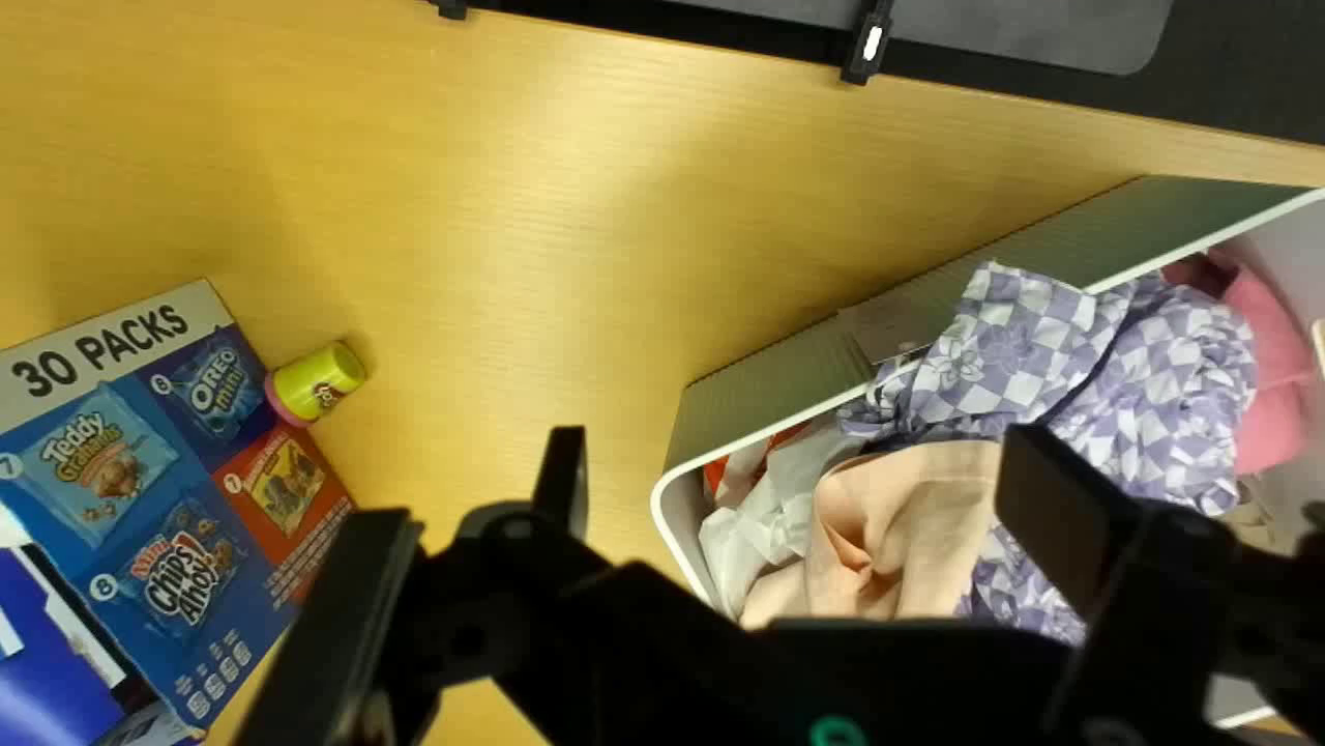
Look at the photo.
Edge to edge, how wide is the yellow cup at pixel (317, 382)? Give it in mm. 45 millimetres
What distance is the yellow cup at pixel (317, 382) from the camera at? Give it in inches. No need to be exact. 22 inches
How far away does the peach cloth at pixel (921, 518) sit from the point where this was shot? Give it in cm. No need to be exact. 37 centimetres
